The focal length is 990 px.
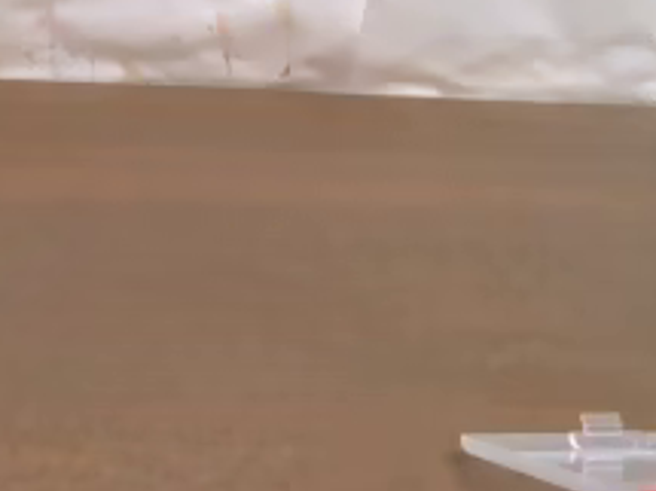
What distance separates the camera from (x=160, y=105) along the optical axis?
60.0 cm

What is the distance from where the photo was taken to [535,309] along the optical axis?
0.491 m

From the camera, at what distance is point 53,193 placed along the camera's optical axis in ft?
1.596

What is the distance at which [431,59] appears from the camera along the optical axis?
0.689m

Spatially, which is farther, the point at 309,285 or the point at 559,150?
the point at 559,150

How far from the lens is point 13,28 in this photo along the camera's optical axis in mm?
582

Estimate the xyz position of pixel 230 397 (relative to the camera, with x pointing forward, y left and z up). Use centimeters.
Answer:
(38.6, 3.8, -5.8)

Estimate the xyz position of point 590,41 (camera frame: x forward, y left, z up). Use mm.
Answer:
(723, -171, 139)

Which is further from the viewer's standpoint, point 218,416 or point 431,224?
point 431,224

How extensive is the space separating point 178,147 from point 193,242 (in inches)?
4.02

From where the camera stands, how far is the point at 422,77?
2.276ft

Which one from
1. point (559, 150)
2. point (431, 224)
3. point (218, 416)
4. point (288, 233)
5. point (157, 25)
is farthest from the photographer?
point (559, 150)

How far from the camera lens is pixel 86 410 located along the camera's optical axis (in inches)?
14.18

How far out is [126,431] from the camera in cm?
35.6

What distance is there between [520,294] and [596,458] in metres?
0.116

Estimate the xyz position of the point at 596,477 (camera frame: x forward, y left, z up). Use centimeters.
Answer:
(39.1, -9.2, -8.2)

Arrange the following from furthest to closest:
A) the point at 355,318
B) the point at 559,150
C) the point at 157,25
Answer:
the point at 559,150
the point at 157,25
the point at 355,318

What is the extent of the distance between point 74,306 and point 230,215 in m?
0.118

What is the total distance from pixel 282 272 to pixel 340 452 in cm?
11.6

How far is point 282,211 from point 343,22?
0.610ft

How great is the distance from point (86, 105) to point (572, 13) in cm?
33.3

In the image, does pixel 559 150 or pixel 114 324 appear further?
pixel 559 150

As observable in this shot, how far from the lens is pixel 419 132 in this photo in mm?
643
